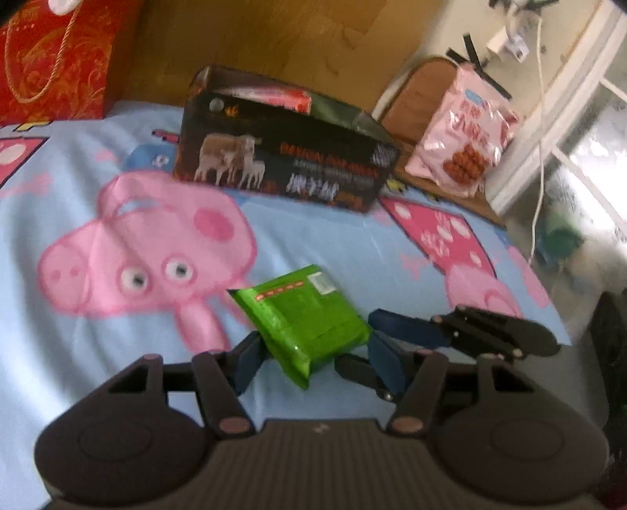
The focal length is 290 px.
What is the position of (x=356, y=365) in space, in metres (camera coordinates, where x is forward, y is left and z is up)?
(0.156, -0.020, -0.053)

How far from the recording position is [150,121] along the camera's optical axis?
263 mm

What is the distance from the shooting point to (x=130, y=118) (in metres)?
0.252

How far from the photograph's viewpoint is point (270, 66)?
0.350 meters

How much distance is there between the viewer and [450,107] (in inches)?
15.59

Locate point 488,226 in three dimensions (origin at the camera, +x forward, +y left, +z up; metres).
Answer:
(0.498, -0.326, 0.085)

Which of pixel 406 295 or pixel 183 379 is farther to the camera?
pixel 406 295

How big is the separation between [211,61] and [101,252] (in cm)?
33.0

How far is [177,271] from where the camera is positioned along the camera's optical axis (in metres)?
0.165

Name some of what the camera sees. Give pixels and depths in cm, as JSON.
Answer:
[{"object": "green packet", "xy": [310, 317], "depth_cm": 16.4}, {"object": "brown chair", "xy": [415, 97], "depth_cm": 43.4}, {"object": "bed", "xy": [334, 252], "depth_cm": 24.0}]

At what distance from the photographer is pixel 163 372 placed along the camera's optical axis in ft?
0.258

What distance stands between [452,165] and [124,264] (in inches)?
19.89

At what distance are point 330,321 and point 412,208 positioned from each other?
0.260 m

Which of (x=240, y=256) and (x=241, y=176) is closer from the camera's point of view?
(x=240, y=256)

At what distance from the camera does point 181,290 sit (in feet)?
0.521

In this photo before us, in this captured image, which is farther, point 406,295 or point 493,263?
point 493,263

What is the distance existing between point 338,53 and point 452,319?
401mm

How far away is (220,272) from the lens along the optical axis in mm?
179
